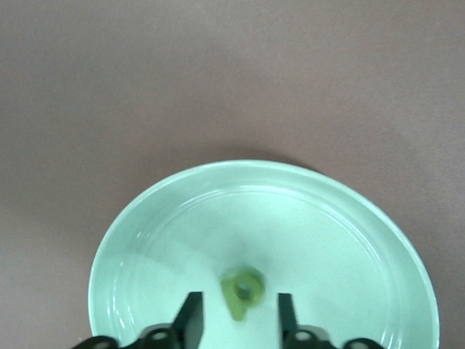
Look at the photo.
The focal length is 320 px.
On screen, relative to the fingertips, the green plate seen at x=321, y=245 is higher.
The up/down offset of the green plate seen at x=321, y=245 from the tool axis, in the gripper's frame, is 3.7 cm up.
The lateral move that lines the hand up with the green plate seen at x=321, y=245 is 4.5 cm right.
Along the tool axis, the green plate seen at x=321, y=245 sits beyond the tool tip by 1.6 cm.
